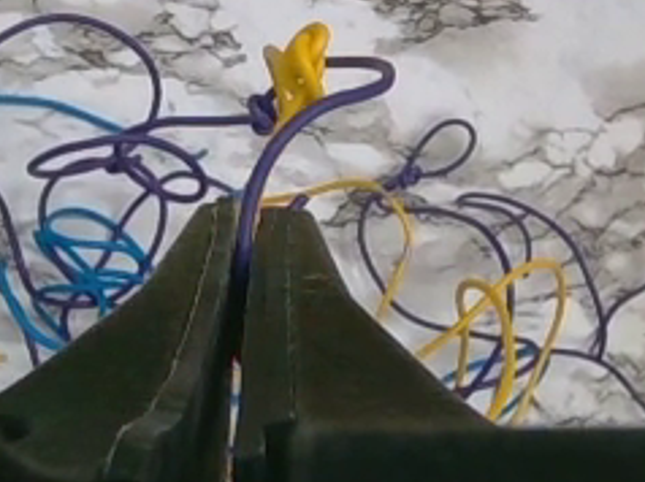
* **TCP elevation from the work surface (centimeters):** 14
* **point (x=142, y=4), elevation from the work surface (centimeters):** 0
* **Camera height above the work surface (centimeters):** 27
